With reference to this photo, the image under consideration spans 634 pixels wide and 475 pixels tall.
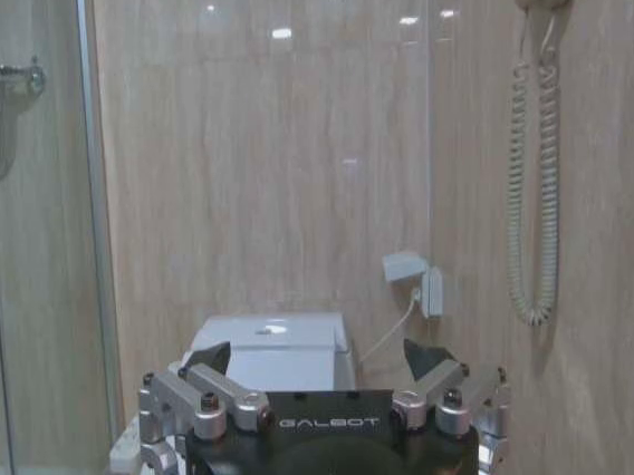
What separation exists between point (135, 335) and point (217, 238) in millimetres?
399

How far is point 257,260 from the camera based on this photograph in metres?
1.170

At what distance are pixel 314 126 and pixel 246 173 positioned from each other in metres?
0.240

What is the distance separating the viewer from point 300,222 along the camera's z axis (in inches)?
45.25

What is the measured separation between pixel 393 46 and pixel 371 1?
0.385 feet

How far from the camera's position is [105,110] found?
1.155 metres

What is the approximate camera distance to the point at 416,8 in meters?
1.069

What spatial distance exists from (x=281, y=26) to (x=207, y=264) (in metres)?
0.609

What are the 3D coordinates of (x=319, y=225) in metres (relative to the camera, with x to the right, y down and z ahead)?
(0.007, -0.028, 1.147)

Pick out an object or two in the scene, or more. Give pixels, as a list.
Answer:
- lid (269, 354)

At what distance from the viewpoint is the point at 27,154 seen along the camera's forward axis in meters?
0.915

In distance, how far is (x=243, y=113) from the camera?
112.9cm

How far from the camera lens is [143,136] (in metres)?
1.155

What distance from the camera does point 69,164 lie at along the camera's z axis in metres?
1.060

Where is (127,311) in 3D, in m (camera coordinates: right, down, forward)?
(-0.655, 0.192, 1.227)
